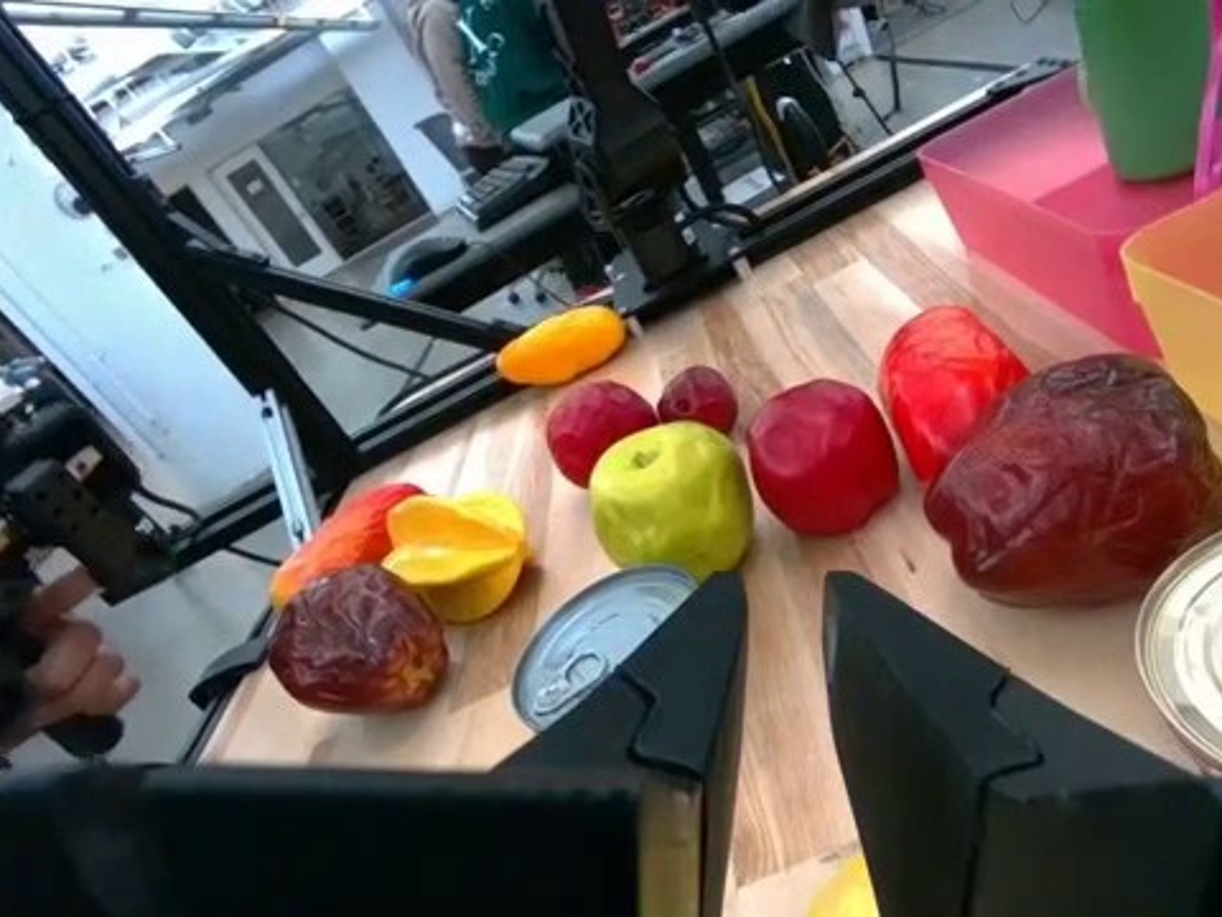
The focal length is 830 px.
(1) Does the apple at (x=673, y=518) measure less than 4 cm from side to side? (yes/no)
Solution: no
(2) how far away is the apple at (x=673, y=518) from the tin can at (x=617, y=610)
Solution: 5 cm
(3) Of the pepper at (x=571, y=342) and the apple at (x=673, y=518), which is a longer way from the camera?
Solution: the pepper
